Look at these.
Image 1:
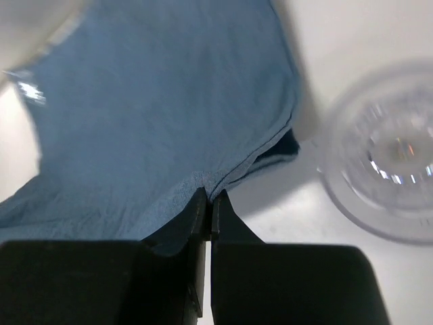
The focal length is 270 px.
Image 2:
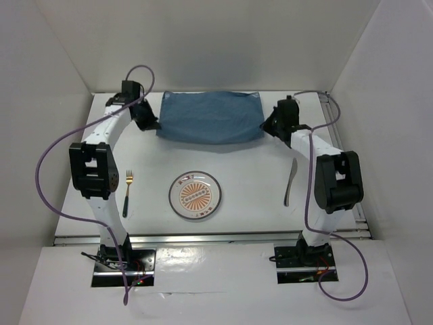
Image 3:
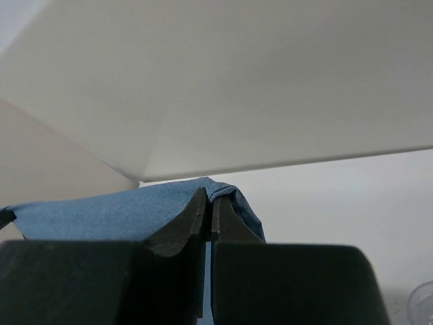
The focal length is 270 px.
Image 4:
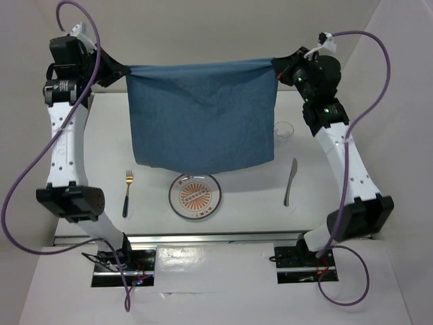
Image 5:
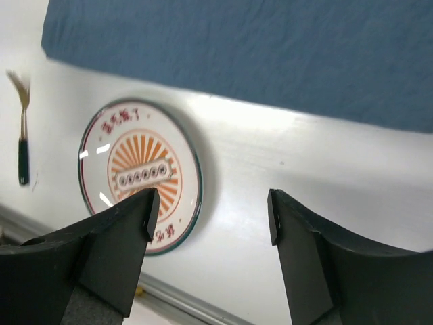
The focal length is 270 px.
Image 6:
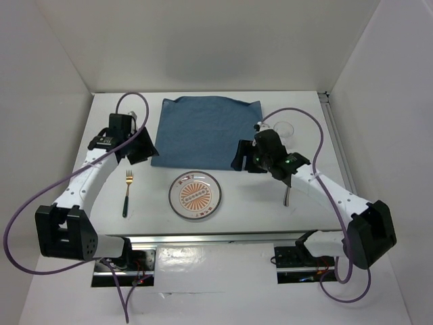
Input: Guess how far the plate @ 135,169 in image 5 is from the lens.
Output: 0.351m
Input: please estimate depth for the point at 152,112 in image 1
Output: 0.320m
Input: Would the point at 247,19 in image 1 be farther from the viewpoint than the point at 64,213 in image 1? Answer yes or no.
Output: no
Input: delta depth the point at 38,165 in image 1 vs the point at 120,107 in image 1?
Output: 0.115m
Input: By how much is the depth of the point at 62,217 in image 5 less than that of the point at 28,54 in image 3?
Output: 0.082m
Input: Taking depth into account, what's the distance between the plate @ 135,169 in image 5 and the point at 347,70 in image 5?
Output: 0.271m
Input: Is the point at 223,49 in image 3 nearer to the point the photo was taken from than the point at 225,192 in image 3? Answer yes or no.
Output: no
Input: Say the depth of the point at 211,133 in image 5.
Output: 0.302m
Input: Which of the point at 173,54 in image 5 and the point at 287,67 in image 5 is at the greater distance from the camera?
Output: the point at 173,54 in image 5
